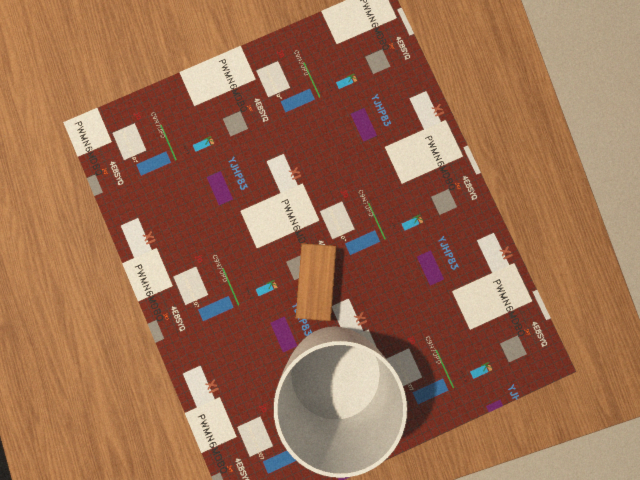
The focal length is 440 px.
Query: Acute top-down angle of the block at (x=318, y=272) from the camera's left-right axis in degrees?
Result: About 86 degrees.
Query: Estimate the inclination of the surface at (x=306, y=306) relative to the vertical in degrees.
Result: About 90 degrees.
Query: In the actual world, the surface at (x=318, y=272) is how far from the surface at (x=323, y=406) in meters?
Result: About 0.136 m.
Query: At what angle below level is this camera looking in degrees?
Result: About 86 degrees.
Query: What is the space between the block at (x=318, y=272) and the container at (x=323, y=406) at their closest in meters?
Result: About 0.007 m.
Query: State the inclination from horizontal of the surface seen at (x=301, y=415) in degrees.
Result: About 87 degrees.
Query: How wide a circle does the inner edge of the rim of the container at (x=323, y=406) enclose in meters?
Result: About 0.096 m.
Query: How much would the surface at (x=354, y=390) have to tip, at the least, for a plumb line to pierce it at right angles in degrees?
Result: About 0 degrees.
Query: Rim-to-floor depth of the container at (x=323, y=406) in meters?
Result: About 0.110 m.
